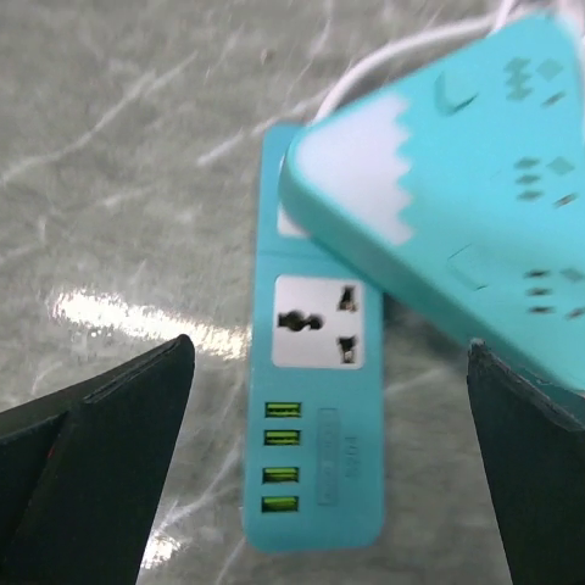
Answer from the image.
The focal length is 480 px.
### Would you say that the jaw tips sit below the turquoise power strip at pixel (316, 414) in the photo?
No.

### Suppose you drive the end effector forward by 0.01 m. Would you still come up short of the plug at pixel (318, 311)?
Yes.

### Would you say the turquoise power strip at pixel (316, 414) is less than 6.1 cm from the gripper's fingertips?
Yes.

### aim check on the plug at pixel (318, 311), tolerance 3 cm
Yes.

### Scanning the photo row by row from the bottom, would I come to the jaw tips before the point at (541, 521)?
No.

